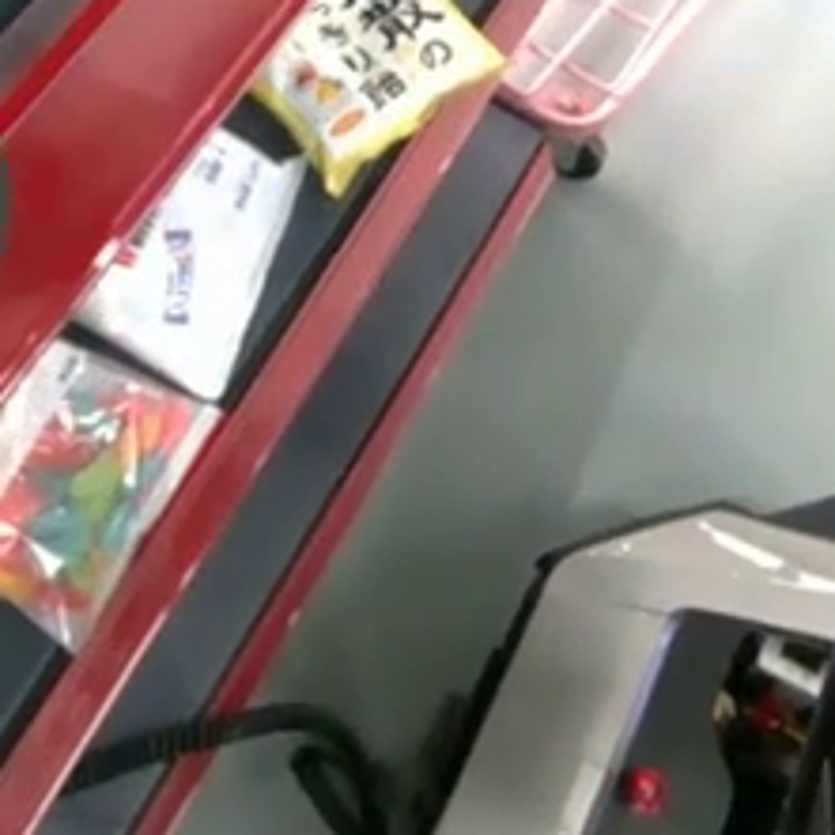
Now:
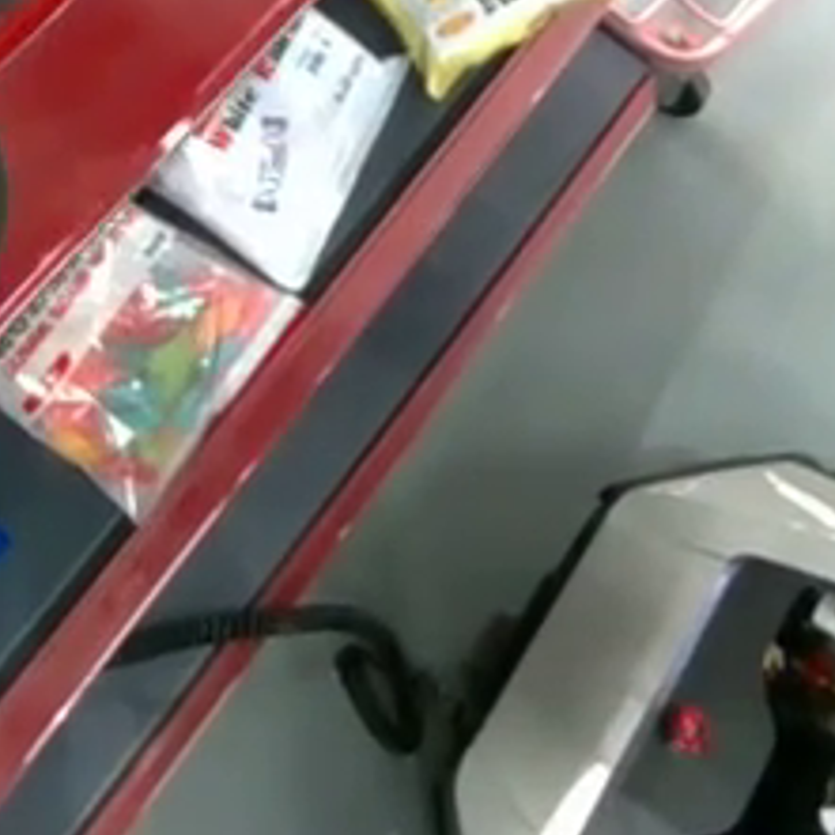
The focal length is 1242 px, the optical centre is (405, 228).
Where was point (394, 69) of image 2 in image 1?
[292, 171]
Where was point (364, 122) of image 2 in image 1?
[267, 225]
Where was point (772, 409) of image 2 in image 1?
[694, 461]
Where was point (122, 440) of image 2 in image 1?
[51, 569]
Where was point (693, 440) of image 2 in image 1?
[622, 499]
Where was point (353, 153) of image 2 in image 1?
[259, 256]
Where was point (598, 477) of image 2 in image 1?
[534, 547]
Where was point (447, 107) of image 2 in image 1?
[347, 203]
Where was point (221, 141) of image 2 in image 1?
[127, 260]
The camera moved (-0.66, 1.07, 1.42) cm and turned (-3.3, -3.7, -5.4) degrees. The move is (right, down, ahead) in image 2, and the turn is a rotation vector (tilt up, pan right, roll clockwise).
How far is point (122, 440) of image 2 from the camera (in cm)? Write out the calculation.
Same point in image 1: (51, 569)
Lens distortion: small
Without the rotation = (51, 569) rotated by (3.3, 3.7, 5.4) degrees = (114, 458)
Disparity in y = 458 − 440 = 18 px
Pixels from centre = 458 − 228 = 230 px
Depth = (focal length × move down − pixels from centre × move ahead) / disparity = (1242 × 1.07 − 230 × 1.42) / 18 = (1328.94 − 326.6) / 18 = 1002.34 / 18 = 55.7 cm
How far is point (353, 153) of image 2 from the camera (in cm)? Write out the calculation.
Same point in image 1: (259, 256)
Lens distortion: small
Without the rotation = (259, 256) rotated by (3.3, 3.7, 5.4) degrees = (341, 175)
Disparity in y = 175 − 153 = 22 px
Pixels from centre = 175 − 228 = -53 px
Depth = (focal length × move down − pixels from centre × move ahead) / disparity = (1242 × 1.07 − (-53) × 1.42) / 22 = (1328.94 − (-75.26)) / 22 = 1404.2 / 22 = 63.8 cm
